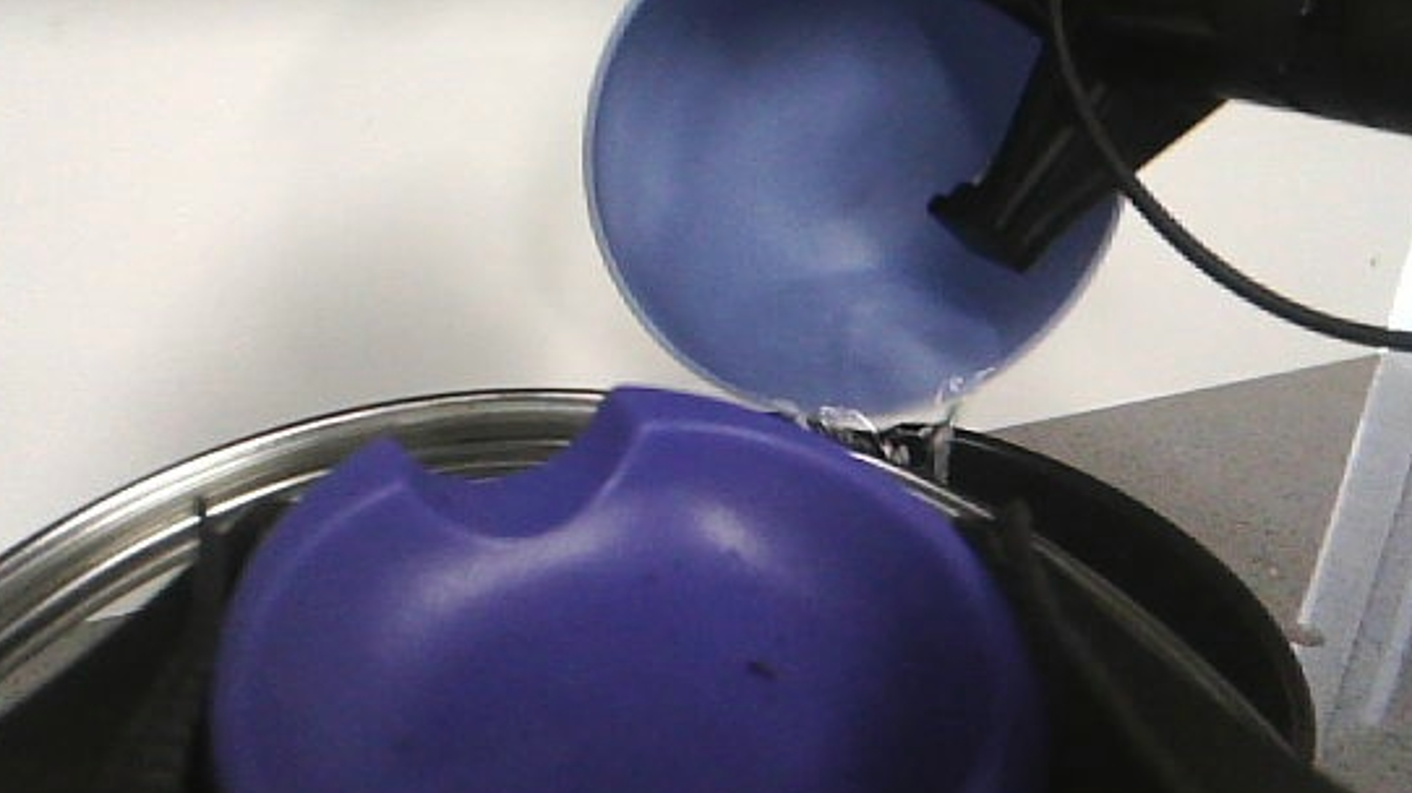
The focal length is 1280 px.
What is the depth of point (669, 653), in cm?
9.0
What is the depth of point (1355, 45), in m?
0.234
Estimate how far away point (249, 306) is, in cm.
48.3
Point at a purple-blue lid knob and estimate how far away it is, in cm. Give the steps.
Pixel: (632, 682)
Endpoints: (220, 650), (1024, 650)
Size in pixels = 1024 - 220 = 804 px
Actual size ≈ 5.4 cm
Distance = focal length * actual size / size in pixels = 1280 * 5.4 / 804 = 8.6 cm
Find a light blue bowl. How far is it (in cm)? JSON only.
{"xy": [802, 160], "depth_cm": 36.2}
